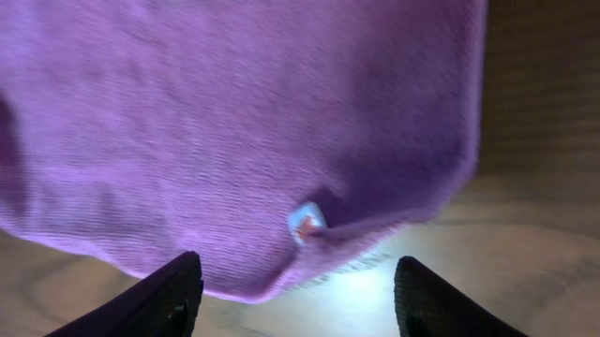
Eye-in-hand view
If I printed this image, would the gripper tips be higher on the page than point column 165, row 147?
No

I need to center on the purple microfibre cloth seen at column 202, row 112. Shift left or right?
Left

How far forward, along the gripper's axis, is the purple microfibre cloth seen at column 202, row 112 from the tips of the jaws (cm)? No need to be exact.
7 cm

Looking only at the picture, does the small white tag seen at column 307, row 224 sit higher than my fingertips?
Yes

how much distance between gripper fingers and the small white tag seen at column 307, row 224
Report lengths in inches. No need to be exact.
2 in

